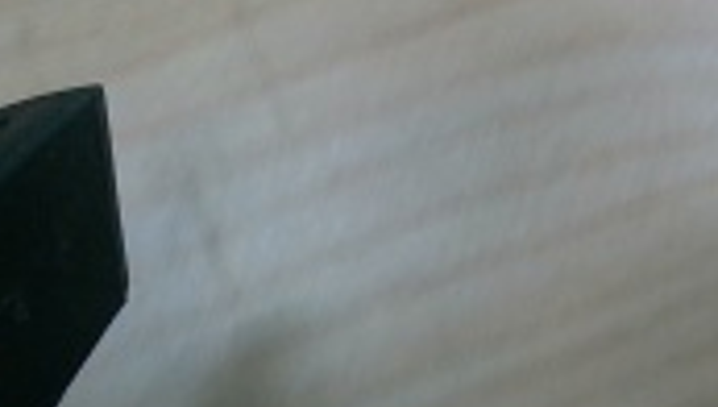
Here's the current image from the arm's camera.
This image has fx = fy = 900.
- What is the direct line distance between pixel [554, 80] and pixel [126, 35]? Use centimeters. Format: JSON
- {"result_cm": 6.4}
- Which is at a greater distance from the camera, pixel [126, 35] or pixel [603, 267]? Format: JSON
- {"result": "pixel [126, 35]"}
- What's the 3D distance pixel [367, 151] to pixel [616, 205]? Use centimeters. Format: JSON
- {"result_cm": 3.5}
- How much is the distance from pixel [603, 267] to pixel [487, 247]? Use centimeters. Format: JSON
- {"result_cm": 1.6}
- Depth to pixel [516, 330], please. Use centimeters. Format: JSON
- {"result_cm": 11.6}
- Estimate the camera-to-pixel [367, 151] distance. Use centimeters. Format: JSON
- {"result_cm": 12.7}
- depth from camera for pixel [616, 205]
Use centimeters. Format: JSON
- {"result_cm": 12.0}
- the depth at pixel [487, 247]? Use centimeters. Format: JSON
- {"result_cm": 12.0}
